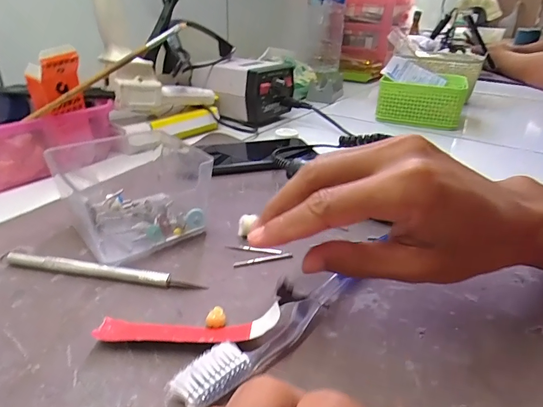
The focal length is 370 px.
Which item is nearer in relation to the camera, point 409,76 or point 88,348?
point 88,348

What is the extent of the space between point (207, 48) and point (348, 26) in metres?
0.565

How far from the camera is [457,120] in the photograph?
1.875 feet

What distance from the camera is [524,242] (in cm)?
19.9

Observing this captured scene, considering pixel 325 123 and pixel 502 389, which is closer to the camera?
pixel 502 389

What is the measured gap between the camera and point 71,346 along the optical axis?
199 mm

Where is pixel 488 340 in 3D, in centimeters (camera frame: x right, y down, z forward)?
(12.4, 7.8, 21.3)

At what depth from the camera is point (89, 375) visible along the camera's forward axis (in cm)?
18.3

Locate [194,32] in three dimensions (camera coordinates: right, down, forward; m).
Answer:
(-0.119, -0.265, 0.576)

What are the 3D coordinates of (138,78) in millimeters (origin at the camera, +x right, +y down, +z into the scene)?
(-158, -150, 444)

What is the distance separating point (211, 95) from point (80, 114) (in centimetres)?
20.0

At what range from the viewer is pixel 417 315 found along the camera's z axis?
0.741 ft

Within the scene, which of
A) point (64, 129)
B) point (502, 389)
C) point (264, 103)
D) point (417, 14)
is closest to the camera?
point (502, 389)

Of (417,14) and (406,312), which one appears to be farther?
(417,14)

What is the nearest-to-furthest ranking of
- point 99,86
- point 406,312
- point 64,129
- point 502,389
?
point 502,389, point 406,312, point 64,129, point 99,86

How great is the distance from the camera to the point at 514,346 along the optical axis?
0.210 meters

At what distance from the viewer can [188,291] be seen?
0.239 meters

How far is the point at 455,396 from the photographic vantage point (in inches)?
7.06

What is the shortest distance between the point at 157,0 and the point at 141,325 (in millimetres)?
500

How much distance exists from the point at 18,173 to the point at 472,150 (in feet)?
2.106

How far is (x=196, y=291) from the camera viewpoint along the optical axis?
239 mm

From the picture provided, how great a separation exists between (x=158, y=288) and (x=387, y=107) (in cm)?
48.2

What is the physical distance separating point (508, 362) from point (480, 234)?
0.248 feet
